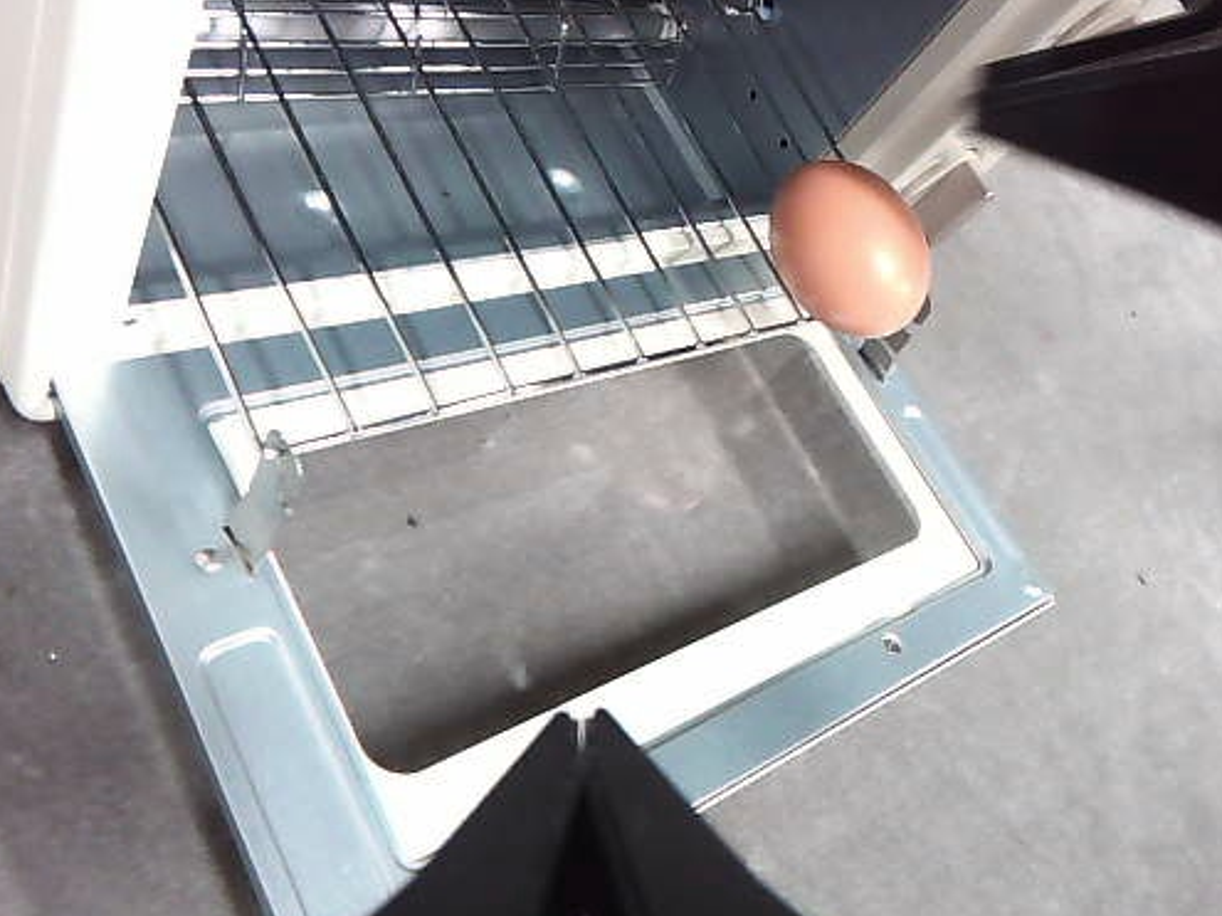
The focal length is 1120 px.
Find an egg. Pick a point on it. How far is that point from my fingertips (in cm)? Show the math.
Where the fingertips would meet: at (593, 740), depth ≈ 12.3 cm
Egg: at (847, 240), depth ≈ 31.8 cm
Forward = object depth − fingertip depth = 31.8 − 12.3 = 19.5 cm
Right of the fingertips ≈ 7.4 cm
Down from the fingertips ≈ -9.5 cm
Distance = √(forward² + right² + down²) = √(19.5² + 7.4² + (-9.5)²) = 22.9 cm
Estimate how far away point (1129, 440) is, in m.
0.56
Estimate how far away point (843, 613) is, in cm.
39.4
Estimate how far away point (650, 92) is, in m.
0.48
